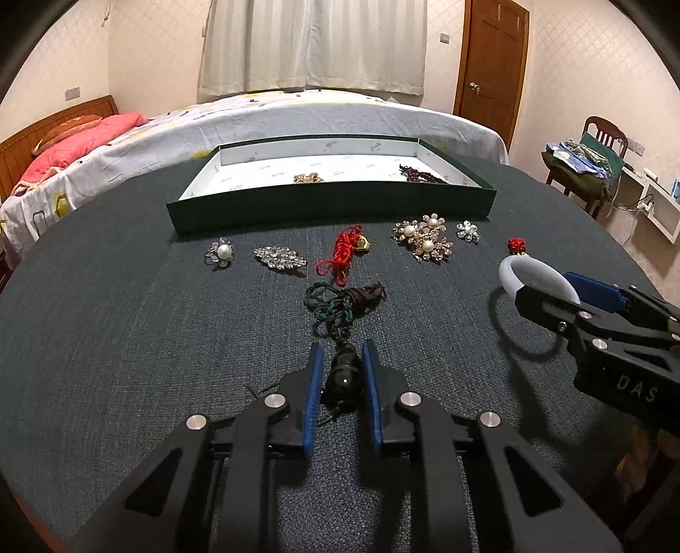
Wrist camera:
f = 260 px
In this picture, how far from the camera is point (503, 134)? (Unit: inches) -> 74.3 inches
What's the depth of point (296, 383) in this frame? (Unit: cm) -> 8.9 centimeters
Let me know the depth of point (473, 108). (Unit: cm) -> 167.8 centimeters
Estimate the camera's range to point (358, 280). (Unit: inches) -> 6.8 inches
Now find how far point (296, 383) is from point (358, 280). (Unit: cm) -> 9.6 centimeters
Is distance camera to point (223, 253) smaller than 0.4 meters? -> yes
